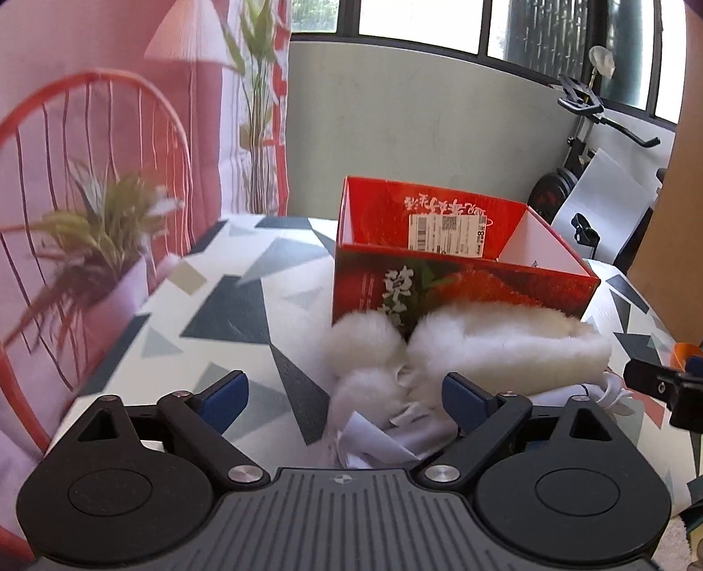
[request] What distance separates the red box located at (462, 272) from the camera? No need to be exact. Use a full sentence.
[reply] The red box located at (462, 272) lies at roughly 32 centimeters from the camera.
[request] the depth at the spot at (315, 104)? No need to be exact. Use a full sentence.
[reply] The estimated depth of the spot at (315, 104) from the camera is 153 centimeters.
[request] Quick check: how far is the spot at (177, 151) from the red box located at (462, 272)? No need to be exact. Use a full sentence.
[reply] The segment joining the spot at (177, 151) and the red box located at (462, 272) has a length of 43 centimeters.
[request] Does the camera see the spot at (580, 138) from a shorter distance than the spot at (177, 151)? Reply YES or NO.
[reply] NO
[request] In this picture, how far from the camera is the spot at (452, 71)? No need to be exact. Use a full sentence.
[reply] Seen from the camera, the spot at (452, 71) lies at a depth of 141 centimeters.
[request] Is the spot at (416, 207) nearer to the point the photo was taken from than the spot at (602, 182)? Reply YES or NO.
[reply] YES
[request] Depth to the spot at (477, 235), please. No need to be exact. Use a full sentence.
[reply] The depth of the spot at (477, 235) is 53 centimeters.
